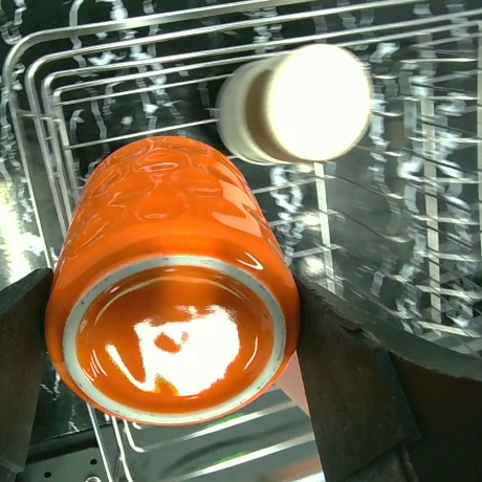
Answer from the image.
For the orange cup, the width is 7 centimeters.
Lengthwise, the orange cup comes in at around 11 centimeters.
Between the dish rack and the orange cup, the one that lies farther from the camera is the dish rack.
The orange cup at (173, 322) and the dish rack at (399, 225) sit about 35 centimeters from each other.
